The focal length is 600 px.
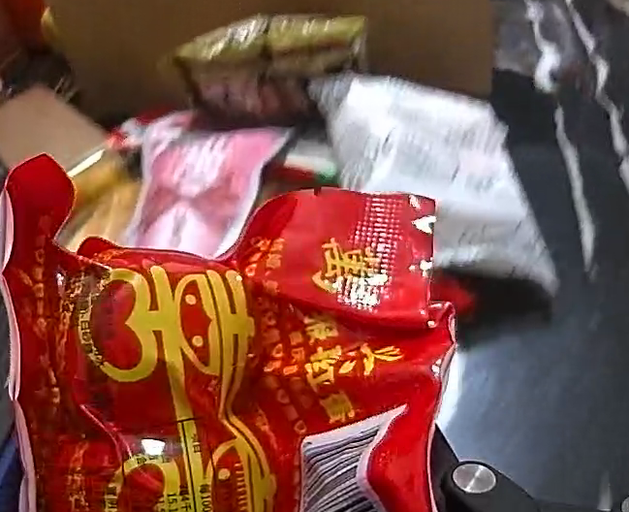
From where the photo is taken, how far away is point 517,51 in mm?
323

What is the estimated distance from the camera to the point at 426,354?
0.10 meters

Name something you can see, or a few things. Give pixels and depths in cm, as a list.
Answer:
- small olive-and-maroon pack (273, 62): 24.2 cm
- red packet (230, 403): 9.8 cm

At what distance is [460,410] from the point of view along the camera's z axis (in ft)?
0.61

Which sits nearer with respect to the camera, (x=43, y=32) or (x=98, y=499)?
(x=98, y=499)

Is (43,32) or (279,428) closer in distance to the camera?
(279,428)

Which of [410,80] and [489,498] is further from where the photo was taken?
[410,80]

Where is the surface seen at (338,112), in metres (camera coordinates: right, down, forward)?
(0.010, -0.056, 0.230)

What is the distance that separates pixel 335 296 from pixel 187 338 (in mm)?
27

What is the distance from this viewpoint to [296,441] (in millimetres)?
97

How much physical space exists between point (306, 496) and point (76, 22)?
0.935 feet

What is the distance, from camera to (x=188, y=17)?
0.28 metres

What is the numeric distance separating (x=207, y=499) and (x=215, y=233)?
12.4 cm

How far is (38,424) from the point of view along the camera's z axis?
3.36 inches

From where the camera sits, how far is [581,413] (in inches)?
7.01

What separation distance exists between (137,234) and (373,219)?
0.385 ft

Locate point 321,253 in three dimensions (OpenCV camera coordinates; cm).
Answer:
(0.1, 0.0, 11.0)

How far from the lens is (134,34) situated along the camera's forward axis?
28.7cm
